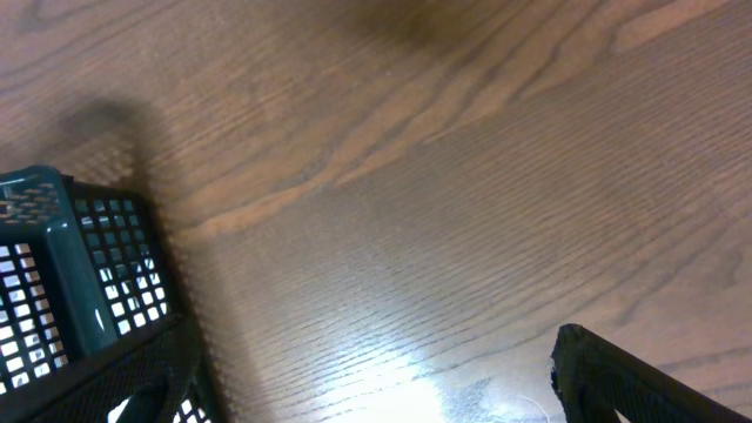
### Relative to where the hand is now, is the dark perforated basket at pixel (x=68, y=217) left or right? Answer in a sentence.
To reach the dark perforated basket at pixel (x=68, y=217), the hand has to go left.

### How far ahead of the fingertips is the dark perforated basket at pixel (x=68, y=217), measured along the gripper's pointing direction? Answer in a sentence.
Measured along the approach axis, the fingertips are short of the dark perforated basket at pixel (x=68, y=217) by 14.2 centimeters.

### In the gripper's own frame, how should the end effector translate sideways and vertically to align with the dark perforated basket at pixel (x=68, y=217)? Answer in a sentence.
The in-plane displacement from the gripper axis to the dark perforated basket at pixel (x=68, y=217) amounts to 19.3 centimeters to the left and 3.3 centimeters down.

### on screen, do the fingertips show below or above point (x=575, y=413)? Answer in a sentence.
In the photo, the fingertips are above point (x=575, y=413).

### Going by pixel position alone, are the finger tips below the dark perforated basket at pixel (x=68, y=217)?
Yes.

